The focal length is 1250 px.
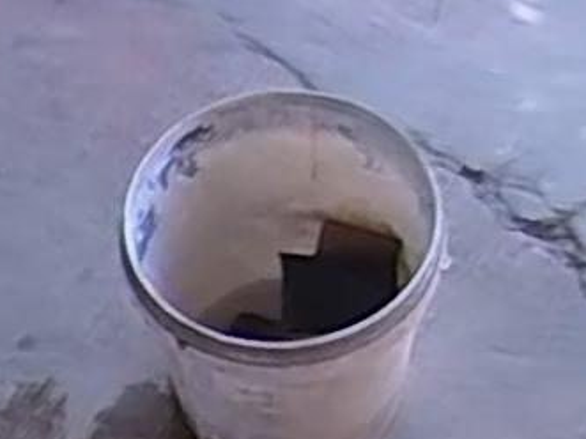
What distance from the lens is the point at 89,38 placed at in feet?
5.71

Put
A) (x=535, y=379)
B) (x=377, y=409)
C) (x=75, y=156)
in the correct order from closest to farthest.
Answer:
(x=377, y=409) → (x=535, y=379) → (x=75, y=156)

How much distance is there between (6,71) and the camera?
5.527ft

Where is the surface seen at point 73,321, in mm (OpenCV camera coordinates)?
(-254, 118, 1447)

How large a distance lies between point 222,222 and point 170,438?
0.811ft

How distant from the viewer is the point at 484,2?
75.01 inches

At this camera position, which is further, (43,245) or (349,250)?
(43,245)

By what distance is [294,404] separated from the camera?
116.3cm

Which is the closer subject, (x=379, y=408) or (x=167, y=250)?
(x=379, y=408)

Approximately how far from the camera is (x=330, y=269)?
1351 millimetres

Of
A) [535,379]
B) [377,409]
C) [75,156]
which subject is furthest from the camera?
[75,156]

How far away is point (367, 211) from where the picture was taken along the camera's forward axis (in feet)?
4.33

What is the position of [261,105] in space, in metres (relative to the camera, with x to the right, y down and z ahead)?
(-0.032, -0.114, 1.255)

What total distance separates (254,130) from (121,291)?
0.959 ft

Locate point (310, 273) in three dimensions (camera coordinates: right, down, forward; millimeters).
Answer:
(19, 59, 1361)

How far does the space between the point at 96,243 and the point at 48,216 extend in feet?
0.26

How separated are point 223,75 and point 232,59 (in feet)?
0.16

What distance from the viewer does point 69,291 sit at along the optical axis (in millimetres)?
1484

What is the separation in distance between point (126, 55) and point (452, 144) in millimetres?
461

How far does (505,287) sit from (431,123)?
0.27 meters

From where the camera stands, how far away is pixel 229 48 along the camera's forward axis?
1.75m

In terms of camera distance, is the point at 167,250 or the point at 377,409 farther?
the point at 167,250

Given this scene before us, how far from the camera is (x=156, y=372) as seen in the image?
141.2 centimetres
